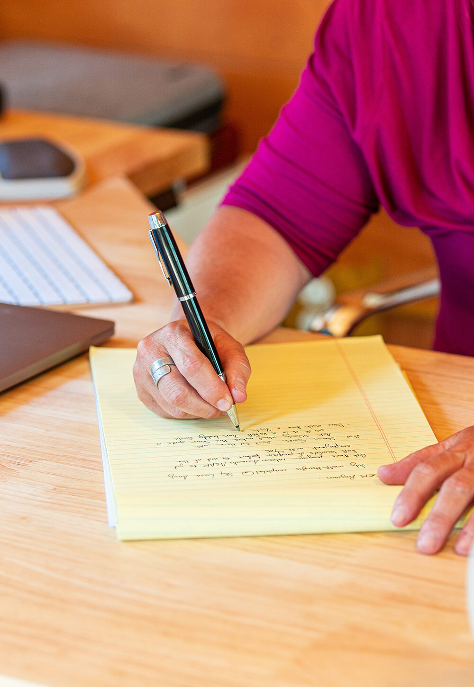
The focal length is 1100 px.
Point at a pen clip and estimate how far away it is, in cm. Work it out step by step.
Location: (159, 258)
Endpoints: (150, 230), (170, 287)
Size in the image = √((170 − 150)² + (287 − 230)²) = 60 px
Actual size ≈ 3.9 cm
Depth = focal length × actual size ÷ size in the image = 1100 × 3.9 ÷ 60 = 71.5 cm
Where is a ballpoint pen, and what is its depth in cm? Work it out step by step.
Location: (186, 294)
Endpoints: (152, 212), (239, 429)
Size in the image = √((239 − 152)² + (429 − 212)²) = 234 px
Actual size ≈ 15.0 cm
Depth = focal length × actual size ÷ size in the image = 1100 × 15.0 ÷ 234 = 70.5 cm
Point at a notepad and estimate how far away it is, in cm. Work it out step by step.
Location: (272, 452)
Endpoints: (104, 471), (426, 422)
Size in the image = √((426 − 104)² + (471 − 422)²) = 326 px
Actual size ≈ 19.7 cm
Depth = focal length × actual size ÷ size in the image = 1100 × 19.7 ÷ 326 = 66.5 cm
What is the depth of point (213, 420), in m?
0.705
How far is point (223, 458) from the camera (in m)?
0.656
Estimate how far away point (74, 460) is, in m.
0.665
